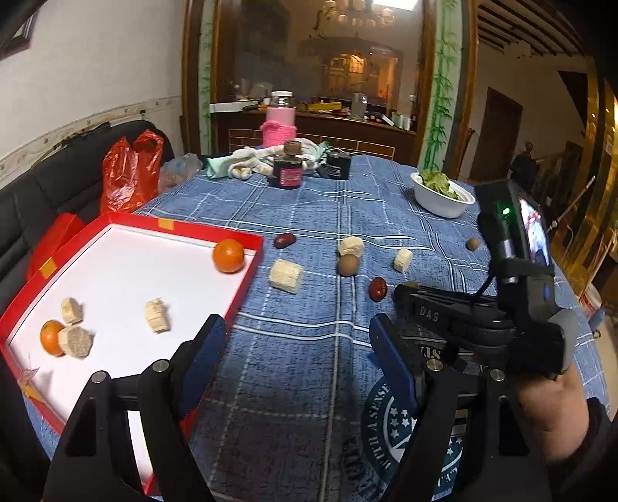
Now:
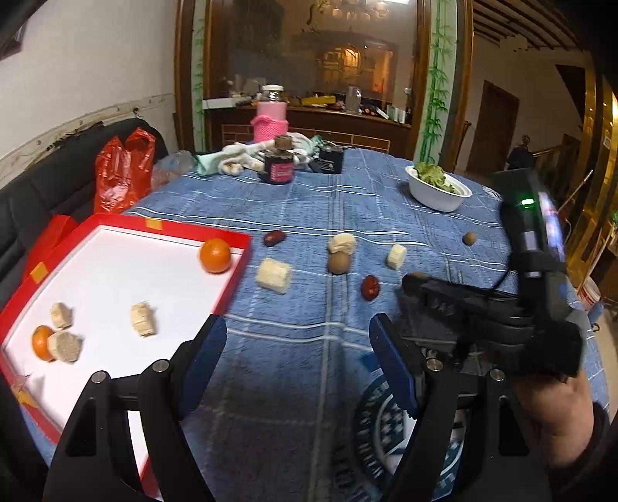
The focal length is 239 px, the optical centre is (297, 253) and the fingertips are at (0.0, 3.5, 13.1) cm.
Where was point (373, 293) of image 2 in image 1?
[381, 294]
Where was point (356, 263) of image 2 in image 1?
[364, 266]
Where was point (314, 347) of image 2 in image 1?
[326, 344]
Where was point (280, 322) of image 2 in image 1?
[292, 321]
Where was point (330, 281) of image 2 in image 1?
[339, 283]
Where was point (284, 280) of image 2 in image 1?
[296, 280]
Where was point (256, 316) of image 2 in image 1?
[268, 314]
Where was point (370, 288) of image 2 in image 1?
[377, 289]
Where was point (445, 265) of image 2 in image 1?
[448, 269]
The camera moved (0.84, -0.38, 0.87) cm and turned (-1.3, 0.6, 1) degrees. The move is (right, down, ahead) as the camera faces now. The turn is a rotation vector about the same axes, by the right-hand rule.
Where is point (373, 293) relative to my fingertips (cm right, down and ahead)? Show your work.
Same point in image 1: (381, 294)
Lens distortion: small
Corrected for the turn = (381, 294) rotated by (1.3, -0.6, -1) degrees = (379, 287)
Parallax in x = 379 - 373 = 6 px, too small to triangulate
Depth ≈ 21.9 cm
Right of the camera ≈ 7.3 cm
Down from the camera ≈ 3.8 cm
Offset = (right, down, depth) - fingertips = (7.3, 3.8, 21.9) - (0.0, 3.5, 13.1) = (7.3, 0.3, 8.8) cm
Between the fingers? no
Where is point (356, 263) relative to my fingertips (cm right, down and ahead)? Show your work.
Same point in image 1: (364, 266)
Lens distortion: small
Corrected for the turn = (364, 266) rotated by (1.3, -0.6, -1) degrees = (361, 259)
Parallax in x = 361 - 356 = 5 px, too small to triangulate
Depth ≈ 25.9 cm
Right of the camera = (x - centre x) · depth / focal length = (356 - 297) · 25.9 / 239 = 6.4 cm
Down from the camera = (y - centre y) · depth / focal length = (263 - 253) · 25.9 / 239 = 1.1 cm
Offset = (right, down, depth) - fingertips = (6.4, 1.1, 25.9) - (0.0, 3.5, 13.1) = (6.4, -2.4, 12.8) cm
Between the fingers? no
